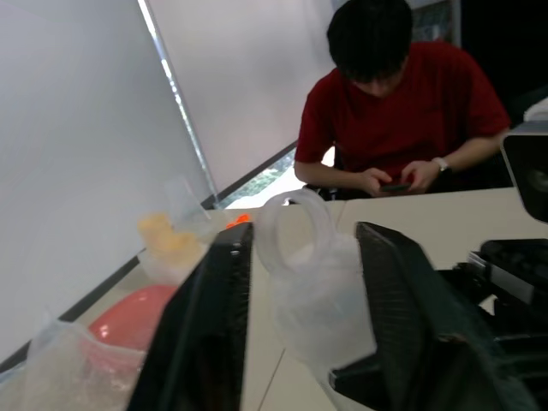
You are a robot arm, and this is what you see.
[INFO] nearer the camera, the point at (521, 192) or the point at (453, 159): the point at (521, 192)
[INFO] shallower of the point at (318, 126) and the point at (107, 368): the point at (107, 368)
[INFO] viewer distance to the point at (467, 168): 0.959 m
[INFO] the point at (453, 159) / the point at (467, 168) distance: 0.056 m
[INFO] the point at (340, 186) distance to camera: 1.042 m
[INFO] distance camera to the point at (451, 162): 0.942 m
